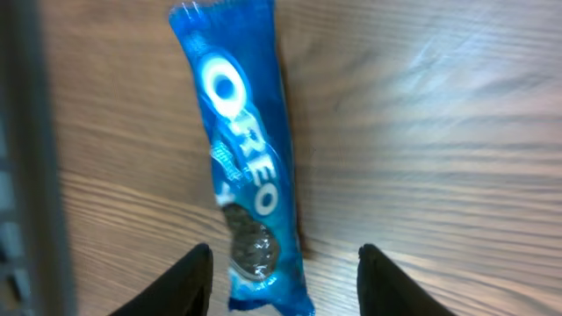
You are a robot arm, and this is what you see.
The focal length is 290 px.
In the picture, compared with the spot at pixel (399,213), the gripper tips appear lower.
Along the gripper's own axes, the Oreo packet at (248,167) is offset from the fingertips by 2 centimeters to the left, 0 centimeters up and 6 centimeters forward.
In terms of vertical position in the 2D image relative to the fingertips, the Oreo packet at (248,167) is further up.
